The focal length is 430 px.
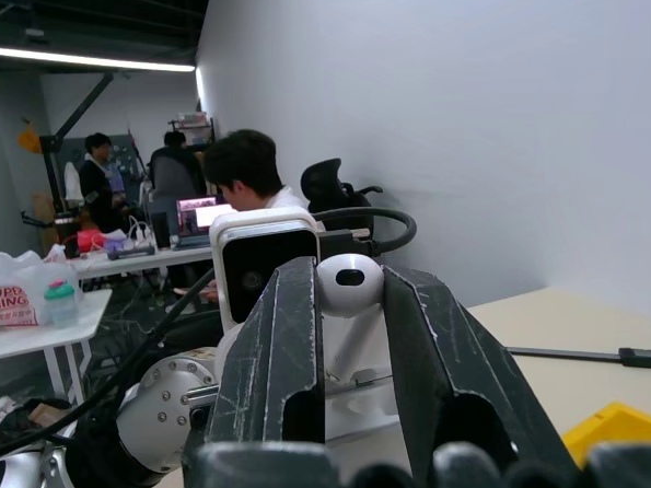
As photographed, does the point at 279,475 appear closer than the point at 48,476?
Yes

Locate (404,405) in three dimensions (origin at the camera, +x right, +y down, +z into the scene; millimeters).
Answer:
(14, 29, 77)

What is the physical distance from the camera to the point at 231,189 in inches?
50.33

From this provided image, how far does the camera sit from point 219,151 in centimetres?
124.6

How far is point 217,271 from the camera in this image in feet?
0.587

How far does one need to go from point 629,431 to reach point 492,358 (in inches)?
15.83

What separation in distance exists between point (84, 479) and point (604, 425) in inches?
15.37

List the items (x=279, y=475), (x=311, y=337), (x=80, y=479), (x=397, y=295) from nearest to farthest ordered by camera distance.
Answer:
(x=279, y=475)
(x=311, y=337)
(x=397, y=295)
(x=80, y=479)

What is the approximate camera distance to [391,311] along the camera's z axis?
9.3 centimetres

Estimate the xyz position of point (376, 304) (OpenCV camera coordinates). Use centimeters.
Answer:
(1.2, 1.4, 10.1)

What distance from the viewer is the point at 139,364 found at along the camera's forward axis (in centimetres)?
23.9

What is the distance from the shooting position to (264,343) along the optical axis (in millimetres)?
66

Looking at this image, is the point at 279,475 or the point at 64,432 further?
the point at 64,432

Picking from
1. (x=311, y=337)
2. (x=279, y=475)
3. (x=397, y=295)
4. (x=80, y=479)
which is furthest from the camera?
(x=80, y=479)

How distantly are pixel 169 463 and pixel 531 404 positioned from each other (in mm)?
241

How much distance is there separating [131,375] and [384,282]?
0.199 m

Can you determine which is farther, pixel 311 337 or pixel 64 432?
pixel 64 432

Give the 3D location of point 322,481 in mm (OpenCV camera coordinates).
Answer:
(0, 25, 44)

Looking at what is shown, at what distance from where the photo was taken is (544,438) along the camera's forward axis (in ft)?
0.191

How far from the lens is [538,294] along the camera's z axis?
0.832m

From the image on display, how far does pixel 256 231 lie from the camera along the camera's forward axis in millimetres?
174

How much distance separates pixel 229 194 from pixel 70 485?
1.099 meters
